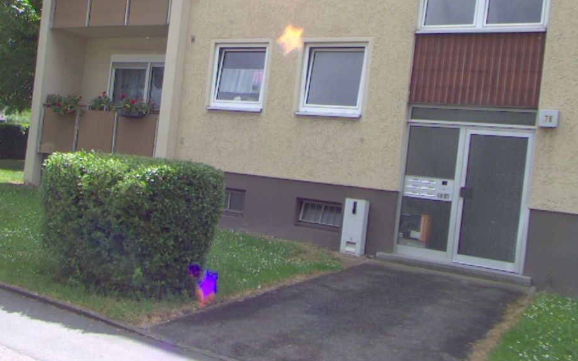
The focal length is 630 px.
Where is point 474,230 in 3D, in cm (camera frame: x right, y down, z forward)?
(283, 74, 1002)

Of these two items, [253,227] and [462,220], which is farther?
[253,227]

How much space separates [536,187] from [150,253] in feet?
20.3

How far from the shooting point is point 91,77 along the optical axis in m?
14.8

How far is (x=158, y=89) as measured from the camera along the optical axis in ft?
46.9

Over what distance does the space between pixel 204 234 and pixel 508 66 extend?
20.1 feet

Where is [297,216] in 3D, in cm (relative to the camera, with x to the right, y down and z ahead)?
(13, 62, 1120)

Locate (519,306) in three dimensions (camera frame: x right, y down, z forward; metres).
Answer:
(2.74, 1.44, 7.85)

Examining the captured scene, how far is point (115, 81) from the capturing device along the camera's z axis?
14.5m

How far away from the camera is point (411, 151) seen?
34.3 ft

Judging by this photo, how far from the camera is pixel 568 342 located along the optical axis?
19.5 feet

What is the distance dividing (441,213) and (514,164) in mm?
1285

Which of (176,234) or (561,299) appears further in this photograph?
(561,299)

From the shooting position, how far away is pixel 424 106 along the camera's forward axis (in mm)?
10431

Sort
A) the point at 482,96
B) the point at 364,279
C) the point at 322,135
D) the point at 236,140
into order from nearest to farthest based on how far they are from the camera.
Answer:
the point at 364,279
the point at 482,96
the point at 322,135
the point at 236,140

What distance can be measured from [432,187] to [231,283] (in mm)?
4508

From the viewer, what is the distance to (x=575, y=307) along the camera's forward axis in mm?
7958

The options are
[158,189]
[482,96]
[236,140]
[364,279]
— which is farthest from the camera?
[236,140]

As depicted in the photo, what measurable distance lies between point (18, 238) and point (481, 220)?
6.76m

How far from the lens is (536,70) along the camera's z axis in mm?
9702

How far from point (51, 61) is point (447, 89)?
8864 mm

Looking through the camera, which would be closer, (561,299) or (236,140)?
(561,299)

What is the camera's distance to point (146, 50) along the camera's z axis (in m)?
14.1
